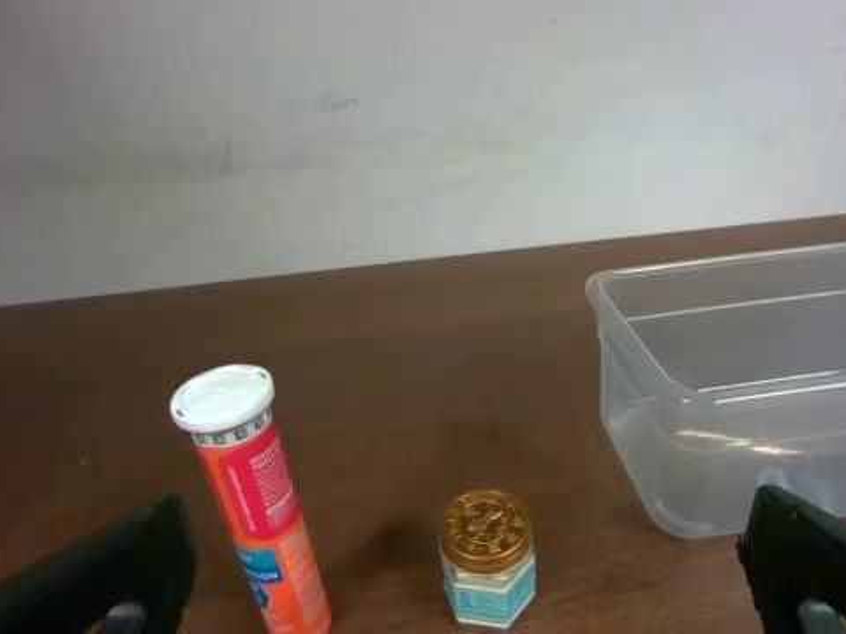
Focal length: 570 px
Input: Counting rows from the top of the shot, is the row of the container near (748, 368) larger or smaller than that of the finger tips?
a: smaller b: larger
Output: a
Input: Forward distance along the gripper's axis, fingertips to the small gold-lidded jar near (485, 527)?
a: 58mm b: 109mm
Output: b
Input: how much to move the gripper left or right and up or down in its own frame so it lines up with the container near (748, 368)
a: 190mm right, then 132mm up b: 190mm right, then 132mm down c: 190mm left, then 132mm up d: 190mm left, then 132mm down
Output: b
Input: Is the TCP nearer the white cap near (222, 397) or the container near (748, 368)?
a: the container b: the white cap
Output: b
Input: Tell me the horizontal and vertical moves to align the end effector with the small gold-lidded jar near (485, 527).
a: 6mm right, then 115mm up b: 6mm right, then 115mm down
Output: b
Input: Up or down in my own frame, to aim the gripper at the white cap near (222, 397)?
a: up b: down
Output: b
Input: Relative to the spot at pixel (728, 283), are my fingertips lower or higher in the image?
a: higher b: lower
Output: b
